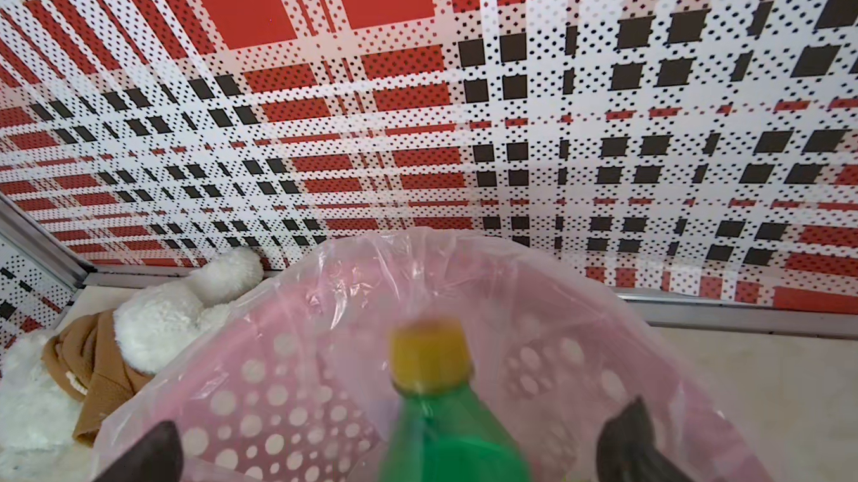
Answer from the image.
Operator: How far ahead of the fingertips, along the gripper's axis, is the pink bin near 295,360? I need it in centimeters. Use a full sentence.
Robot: The remaining forward travel before the fingers are even with the pink bin near 295,360 is 11.6 centimeters.
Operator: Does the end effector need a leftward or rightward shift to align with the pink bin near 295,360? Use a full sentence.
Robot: Relative to my fingers, the pink bin near 295,360 is on my left.
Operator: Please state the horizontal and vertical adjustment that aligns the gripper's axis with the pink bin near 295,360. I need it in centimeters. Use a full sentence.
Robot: In the end effector's frame, pointing the fingers straight at the pink bin near 295,360 calls for a shift of 5.0 centimeters to the left and 9.1 centimeters down.
